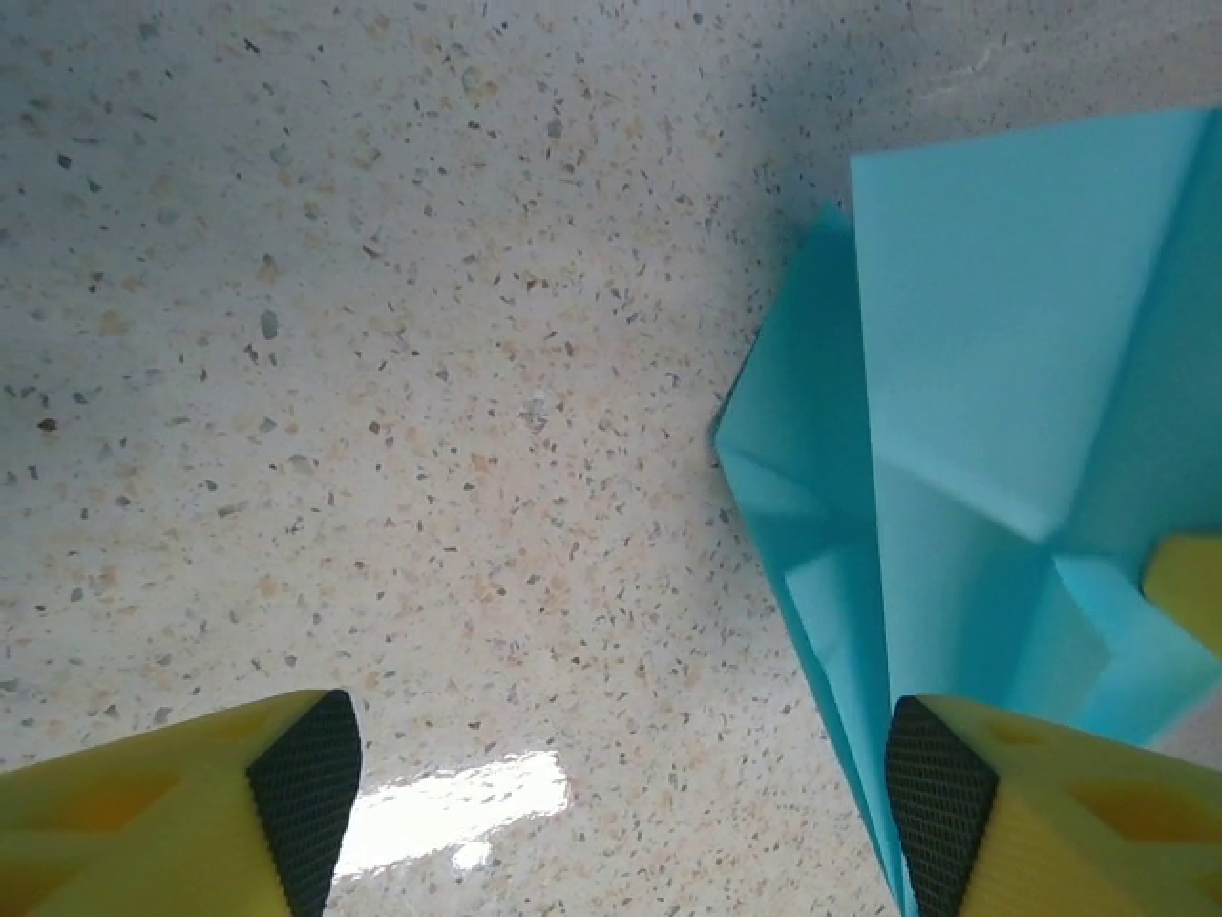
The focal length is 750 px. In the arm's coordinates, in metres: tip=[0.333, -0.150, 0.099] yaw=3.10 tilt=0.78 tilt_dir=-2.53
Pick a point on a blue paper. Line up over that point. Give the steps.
Blue paper: pixel (969, 428)
Going straight down, the gripper lands at: (374, 601)
Gap right in the image ~ 0.120 m
Gap up in the image ~ 0.039 m
Image right, in the arm's axes = (cos(yaw), sin(yaw)) = (cos(3.10), sin(3.10)) = (-0.999, 0.042)
Image up, in the arm's axes = (-sin(yaw), cos(yaw)) = (-0.042, -0.999)
Move = gap right * image right + gap up * image up = 0.120 * (-0.999, 0.042) + 0.039 * (-0.042, -0.999) = (-0.122, -0.034) m
Target = tip + move = (0.333, -0.150) + (-0.122, -0.034) = (0.211, -0.184) m
Length of the move = sqrt((-0.122)**2 + (-0.034)**2) = 0.127 m
Lined up before the move (within 0.02 m)? 0.127 >= 0.02, so no
